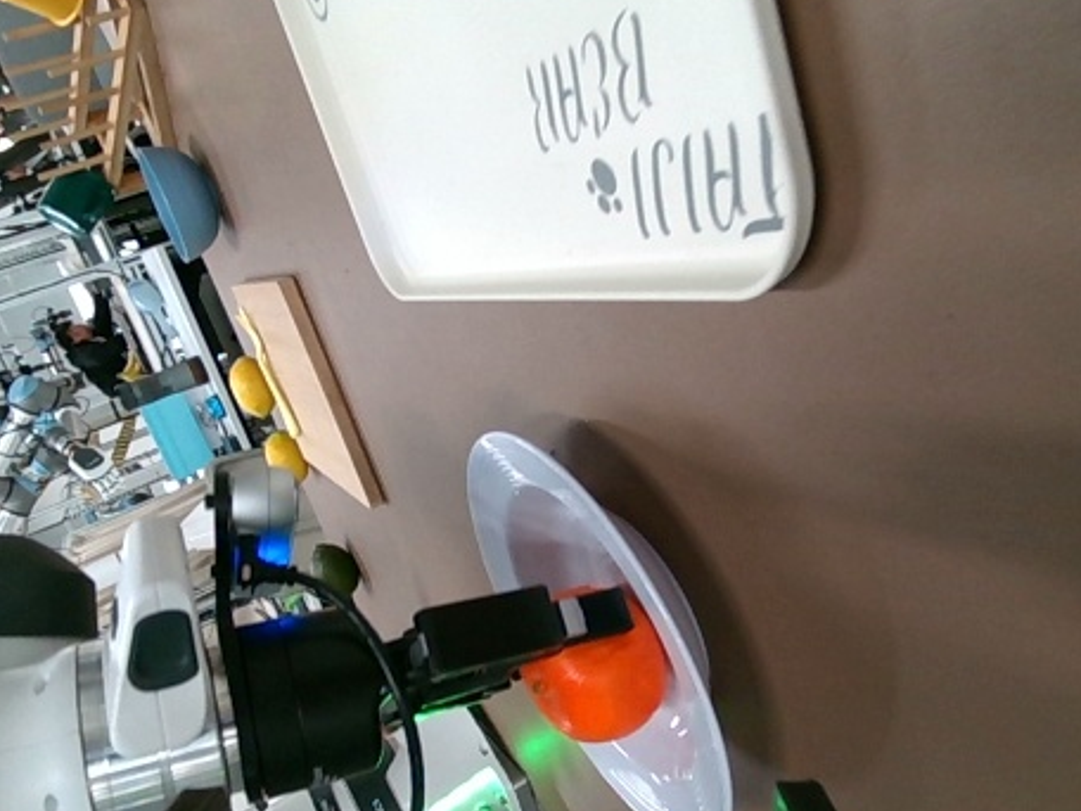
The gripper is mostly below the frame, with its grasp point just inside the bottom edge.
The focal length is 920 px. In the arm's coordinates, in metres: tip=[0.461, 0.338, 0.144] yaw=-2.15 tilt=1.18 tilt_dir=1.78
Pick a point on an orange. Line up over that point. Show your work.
Orange: pixel (608, 669)
Spot straight below the gripper: (1036, 479)
Error right in the image ≈ -0.106 m
Error up in the image ≈ -0.207 m
Image right, in the arm's axes = (cos(yaw), sin(yaw)) = (cos(-2.15), sin(-2.15)) = (-0.547, -0.837)
Image up, in the arm's axes = (-sin(yaw), cos(yaw)) = (0.837, -0.547)
Move = error right · image right + error up · image up = -0.106 · (-0.547, -0.837) + (-0.207) · (0.837, -0.547) = (-0.115, 0.202) m
Target = tip + move = (0.461, 0.338) + (-0.115, 0.202) = (0.346, 0.540) m
Distance to move = √((-0.115)² + 0.202²) = 0.232 m
Already lined up (within 0.02 m)? 0.232 ≥ 0.02, so no
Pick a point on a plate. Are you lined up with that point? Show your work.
Plate: pixel (513, 494)
Spot straight below the gripper: (1036, 479)
Error right in the image ≈ -0.206 m
Error up in the image ≈ -0.190 m
Image right, in the arm's axes = (cos(yaw), sin(yaw)) = (cos(-2.15), sin(-2.15)) = (-0.547, -0.837)
Image up, in the arm's axes = (-sin(yaw), cos(yaw)) = (0.837, -0.547)
Move = error right · image right + error up · image up = -0.206 · (-0.547, -0.837) + (-0.190) · (0.837, -0.547) = (-0.046, 0.276) m
Target = tip + move = (0.461, 0.338) + (-0.046, 0.276) = (0.415, 0.614) m
Distance to move = √((-0.046)² + 0.276²) = 0.280 m
Lined up (within 0.02 m)? 0.280 ≥ 0.02, so no
